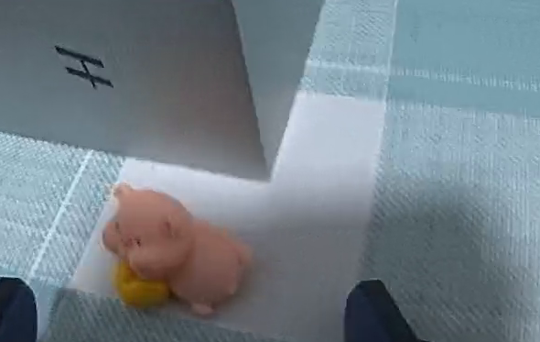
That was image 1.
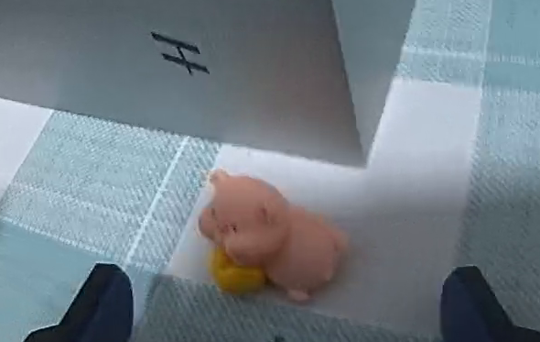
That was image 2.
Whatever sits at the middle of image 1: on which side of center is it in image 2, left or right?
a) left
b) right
b) right
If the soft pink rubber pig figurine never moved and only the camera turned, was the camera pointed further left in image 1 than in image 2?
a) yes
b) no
b) no
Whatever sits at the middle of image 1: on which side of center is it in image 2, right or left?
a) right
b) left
a) right
